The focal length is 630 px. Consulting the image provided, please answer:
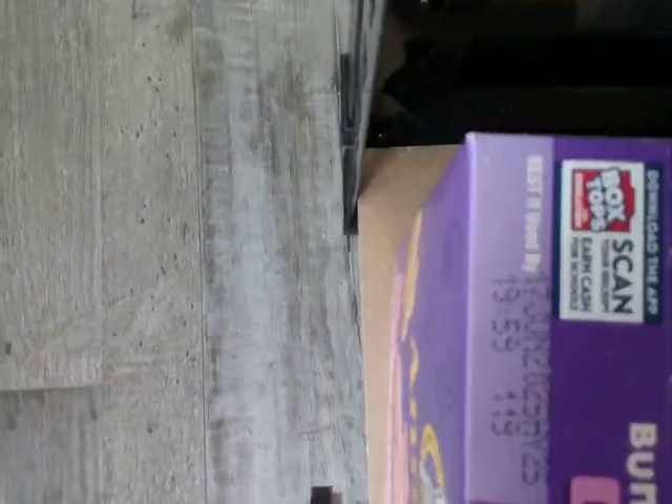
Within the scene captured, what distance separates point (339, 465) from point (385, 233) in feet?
0.476

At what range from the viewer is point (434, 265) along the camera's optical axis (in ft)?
0.442

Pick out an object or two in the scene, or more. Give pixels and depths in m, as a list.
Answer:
- tan board (381,263): 0.299 m

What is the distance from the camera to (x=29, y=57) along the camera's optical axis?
379 millimetres

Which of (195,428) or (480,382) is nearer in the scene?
(480,382)

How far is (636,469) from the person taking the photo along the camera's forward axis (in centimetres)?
9.5

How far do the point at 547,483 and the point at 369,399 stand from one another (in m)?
0.205

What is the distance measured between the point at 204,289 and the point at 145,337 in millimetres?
43

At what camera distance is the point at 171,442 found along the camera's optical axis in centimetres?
36.0

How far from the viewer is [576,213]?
0.098 meters

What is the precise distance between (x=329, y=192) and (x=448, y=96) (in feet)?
0.439

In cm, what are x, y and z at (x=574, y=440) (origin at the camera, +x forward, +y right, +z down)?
(9.5, 3.4, 2.6)

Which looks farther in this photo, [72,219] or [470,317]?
[72,219]

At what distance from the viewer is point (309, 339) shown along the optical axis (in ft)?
1.209

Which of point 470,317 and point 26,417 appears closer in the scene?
point 470,317

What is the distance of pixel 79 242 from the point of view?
1.212 ft

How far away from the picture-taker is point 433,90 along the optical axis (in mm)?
253

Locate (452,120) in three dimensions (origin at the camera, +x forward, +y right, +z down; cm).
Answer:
(26.7, 4.5, -6.0)
